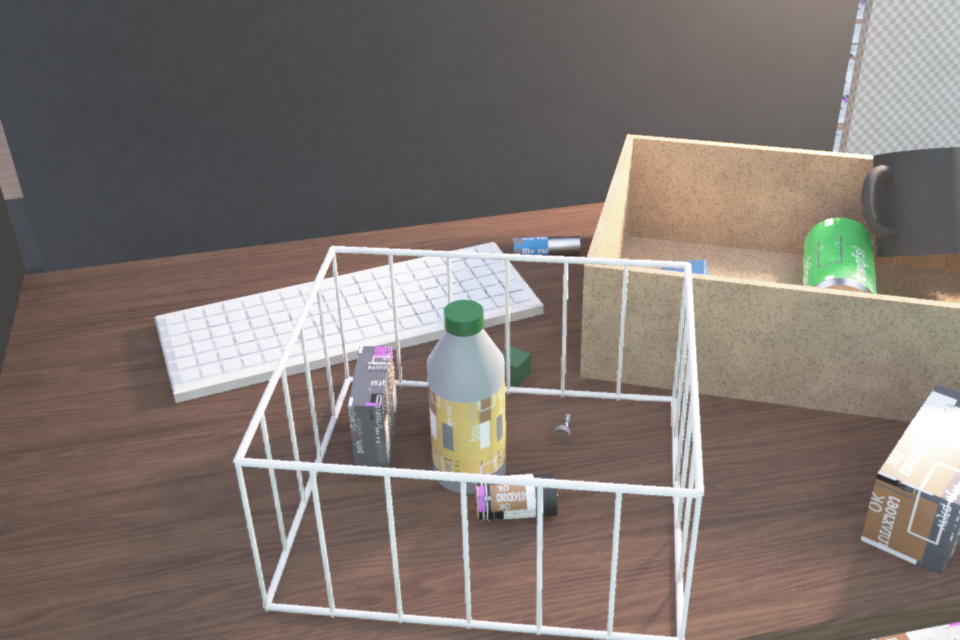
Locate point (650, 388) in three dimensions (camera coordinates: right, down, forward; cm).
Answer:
(15.3, 6.1, 98.8)

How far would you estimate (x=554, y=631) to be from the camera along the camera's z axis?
763 millimetres

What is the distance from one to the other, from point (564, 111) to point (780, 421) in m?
0.58

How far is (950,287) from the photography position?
1.10m

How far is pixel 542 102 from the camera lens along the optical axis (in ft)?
4.50

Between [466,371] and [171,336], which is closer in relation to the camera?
[466,371]

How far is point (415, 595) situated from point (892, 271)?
627 millimetres

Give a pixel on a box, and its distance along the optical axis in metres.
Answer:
(373, 407), 0.865 metres

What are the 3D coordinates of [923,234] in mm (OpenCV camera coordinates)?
(408, -79, 1016)

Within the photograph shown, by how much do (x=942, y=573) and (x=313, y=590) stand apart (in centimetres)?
45.9

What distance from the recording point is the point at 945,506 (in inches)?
30.32

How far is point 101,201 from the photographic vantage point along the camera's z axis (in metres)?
1.32

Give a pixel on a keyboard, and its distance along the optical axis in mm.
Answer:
(267, 320), 1060 mm

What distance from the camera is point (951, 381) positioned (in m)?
0.91

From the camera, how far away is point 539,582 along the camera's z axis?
0.74m

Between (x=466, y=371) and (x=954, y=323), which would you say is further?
(x=954, y=323)

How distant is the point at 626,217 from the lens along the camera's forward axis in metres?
1.17

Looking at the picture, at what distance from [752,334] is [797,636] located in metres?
0.26

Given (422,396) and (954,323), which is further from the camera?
(422,396)
